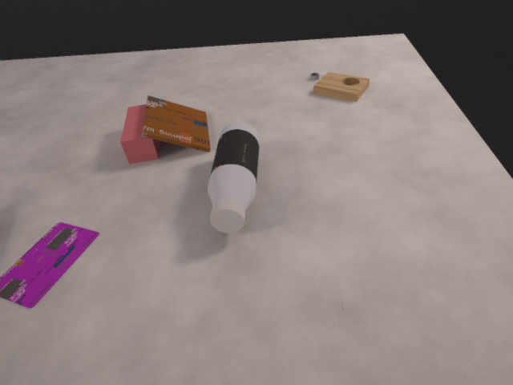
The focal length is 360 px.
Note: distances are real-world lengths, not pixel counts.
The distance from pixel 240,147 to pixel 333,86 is 23 cm.
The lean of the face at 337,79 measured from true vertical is 89 deg.
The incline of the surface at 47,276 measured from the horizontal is 0 deg.
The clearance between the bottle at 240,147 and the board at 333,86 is 17 cm.
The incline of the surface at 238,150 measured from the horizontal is 15 deg.
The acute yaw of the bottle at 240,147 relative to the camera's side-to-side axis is 87 deg.
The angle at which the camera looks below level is 41 deg.
